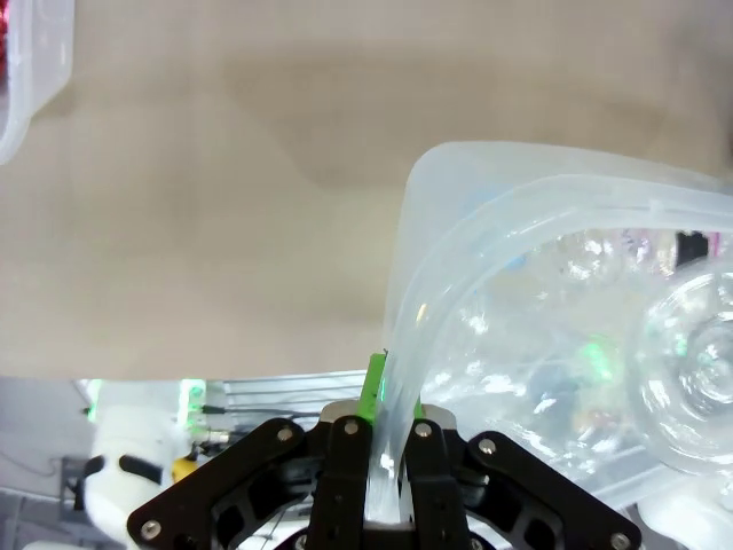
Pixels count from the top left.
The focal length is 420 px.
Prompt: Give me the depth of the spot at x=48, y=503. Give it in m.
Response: 1.787 m

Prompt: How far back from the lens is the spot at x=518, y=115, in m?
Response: 0.283 m

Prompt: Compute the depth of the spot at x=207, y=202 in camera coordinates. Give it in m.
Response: 0.283 m

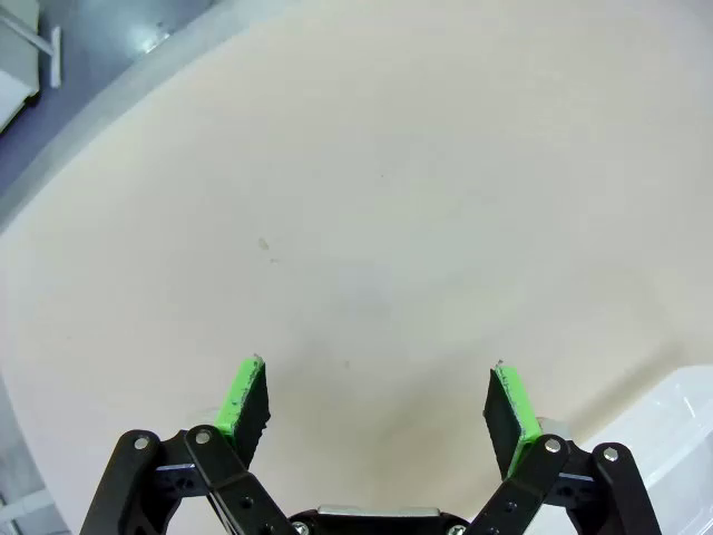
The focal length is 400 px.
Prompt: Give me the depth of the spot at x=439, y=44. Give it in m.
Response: 0.252 m

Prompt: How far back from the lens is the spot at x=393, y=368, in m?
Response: 0.236 m

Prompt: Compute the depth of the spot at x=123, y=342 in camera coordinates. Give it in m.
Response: 0.266 m

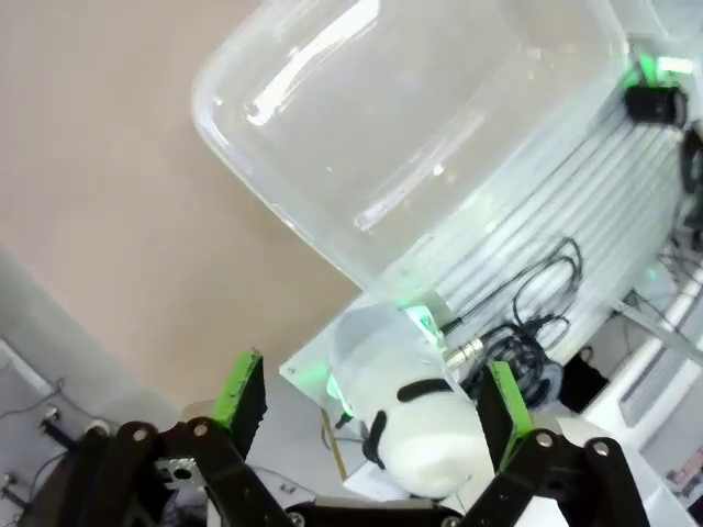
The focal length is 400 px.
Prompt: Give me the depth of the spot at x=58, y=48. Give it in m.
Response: 0.242 m

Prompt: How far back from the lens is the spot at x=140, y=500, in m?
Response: 0.074 m

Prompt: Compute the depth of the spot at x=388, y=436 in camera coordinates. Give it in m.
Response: 0.364 m

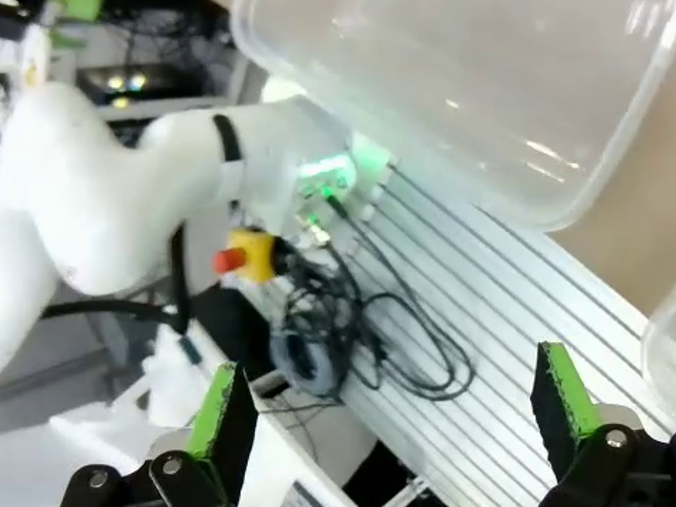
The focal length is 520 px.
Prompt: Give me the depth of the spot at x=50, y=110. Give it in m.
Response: 0.428 m

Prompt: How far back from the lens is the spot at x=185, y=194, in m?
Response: 0.500 m

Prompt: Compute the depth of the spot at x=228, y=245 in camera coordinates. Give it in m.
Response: 0.858 m

